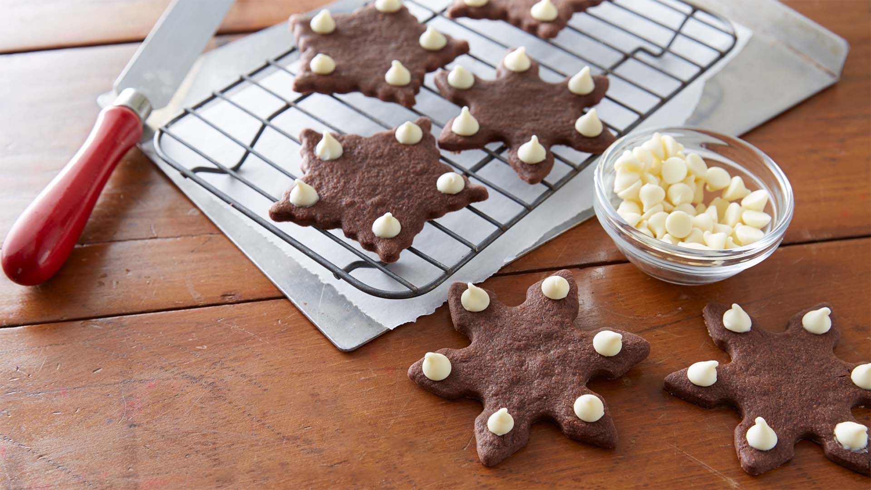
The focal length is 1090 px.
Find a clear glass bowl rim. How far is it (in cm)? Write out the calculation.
Position in the image: (686, 251)
Opposite edges: (594, 179), (787, 225)
Size in pixels = √((787 − 594)² + (225 − 179)²) = 198 px
Actual size ≈ 9.1 cm
Depth = focal length × actual size / size in pixels = 1090 × 9.1 / 198 = 50.1 cm
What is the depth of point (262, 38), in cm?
64.6
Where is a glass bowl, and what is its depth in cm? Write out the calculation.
Position in the image: (687, 257)
Opposite edges: (597, 217), (792, 198)
Size in pixels = √((792 − 597)² + (217 − 198)²) = 196 px
Actual size ≈ 9.3 cm
Depth = focal length × actual size / size in pixels = 1090 × 9.3 / 196 = 51.7 cm
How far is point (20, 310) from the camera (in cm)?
50.6
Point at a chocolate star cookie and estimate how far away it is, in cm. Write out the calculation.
Position in the image: (529, 366)
Opposite edges: (417, 361), (640, 361)
Size in pixels = 640 − 417 = 223 px
Actual size ≈ 9.8 cm
Depth = focal length × actual size / size in pixels = 1090 × 9.8 / 223 = 47.9 cm
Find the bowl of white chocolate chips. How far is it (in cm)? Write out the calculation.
Position in the image: (692, 202)
Opposite edges: (596, 187), (791, 220)
Size in pixels = √((791 − 596)² + (220 − 187)²) = 198 px
Actual size ≈ 9.6 cm
Depth = focal length × actual size / size in pixels = 1090 × 9.6 / 198 = 52.8 cm
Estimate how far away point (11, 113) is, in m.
0.592
